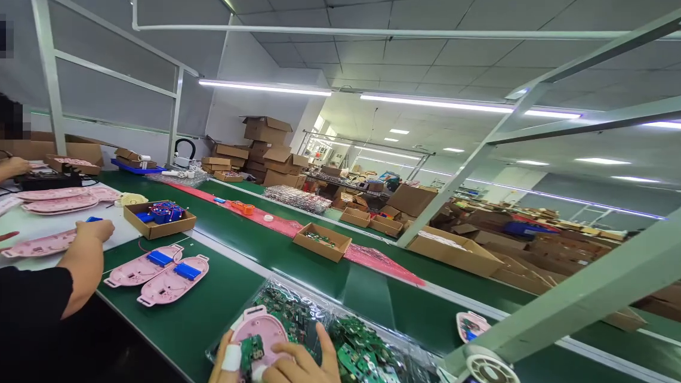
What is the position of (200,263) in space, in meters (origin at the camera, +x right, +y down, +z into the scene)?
(-0.391, 0.283, 0.442)

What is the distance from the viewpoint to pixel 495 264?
135.1 cm

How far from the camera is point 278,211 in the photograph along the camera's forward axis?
1.46 meters

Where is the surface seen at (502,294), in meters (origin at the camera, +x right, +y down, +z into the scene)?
(0.917, 0.840, 1.609)

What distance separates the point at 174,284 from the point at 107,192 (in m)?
0.75

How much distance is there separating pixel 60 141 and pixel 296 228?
59.46 inches

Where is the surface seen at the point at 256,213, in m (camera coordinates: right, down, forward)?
(-0.432, 0.156, 0.928)

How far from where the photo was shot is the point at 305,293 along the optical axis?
53.4 cm

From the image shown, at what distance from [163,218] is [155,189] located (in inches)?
37.25

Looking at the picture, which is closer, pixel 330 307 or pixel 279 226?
pixel 330 307

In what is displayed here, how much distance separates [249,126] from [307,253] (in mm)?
2904

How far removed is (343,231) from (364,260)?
0.49 metres

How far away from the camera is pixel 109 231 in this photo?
1.038ft

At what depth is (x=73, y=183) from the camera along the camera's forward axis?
0.48 m

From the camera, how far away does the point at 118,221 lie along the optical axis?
0.45 metres

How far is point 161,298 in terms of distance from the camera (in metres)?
0.30

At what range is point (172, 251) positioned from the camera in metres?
0.43

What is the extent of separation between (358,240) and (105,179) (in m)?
1.95

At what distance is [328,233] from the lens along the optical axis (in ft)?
3.24
